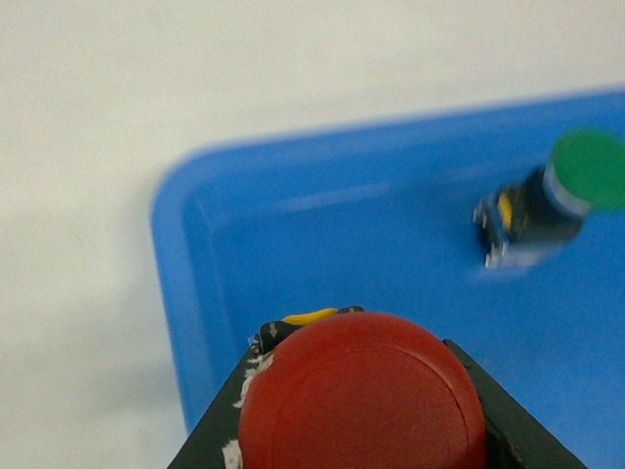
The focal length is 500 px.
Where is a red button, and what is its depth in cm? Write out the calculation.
Pixel: (363, 432)
Opposite edges: (241, 421), (484, 421)
Size in the image = 484 - 241 = 243 px
Real size ≈ 3.5 cm
Distance = focal length × real size / size in the image = 500 × 3.5 / 243 = 7.2 cm
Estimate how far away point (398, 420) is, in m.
0.070
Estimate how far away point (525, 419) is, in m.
0.076
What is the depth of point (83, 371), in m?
0.210
